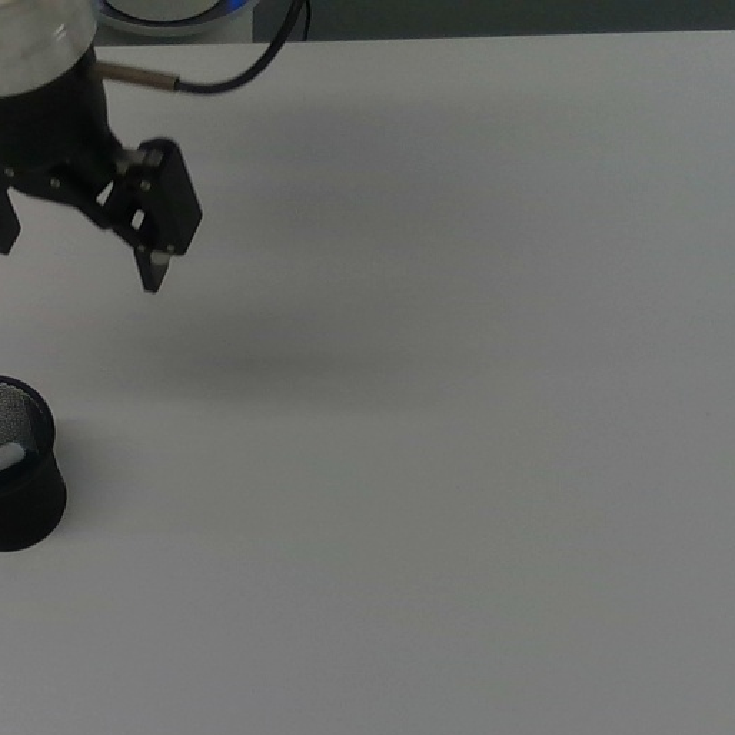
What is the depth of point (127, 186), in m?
0.663
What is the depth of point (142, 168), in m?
0.620
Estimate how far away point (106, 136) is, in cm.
62.5
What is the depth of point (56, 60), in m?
0.552
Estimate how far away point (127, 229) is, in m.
0.663
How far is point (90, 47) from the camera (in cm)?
58.5
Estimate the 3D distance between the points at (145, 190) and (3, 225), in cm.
13.0
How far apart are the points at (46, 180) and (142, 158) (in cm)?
5.1
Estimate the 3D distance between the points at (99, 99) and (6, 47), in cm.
7.8
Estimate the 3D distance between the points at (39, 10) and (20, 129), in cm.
6.8
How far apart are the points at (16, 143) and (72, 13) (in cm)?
7.1
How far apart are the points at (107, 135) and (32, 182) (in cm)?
5.6
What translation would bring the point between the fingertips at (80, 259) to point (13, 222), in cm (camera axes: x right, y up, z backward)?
-3.9, 2.2, -0.3
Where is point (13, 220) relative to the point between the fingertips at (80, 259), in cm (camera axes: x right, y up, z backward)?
-3.9, 2.3, -0.3
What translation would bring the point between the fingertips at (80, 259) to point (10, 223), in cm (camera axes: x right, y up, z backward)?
-4.0, 2.1, -0.2
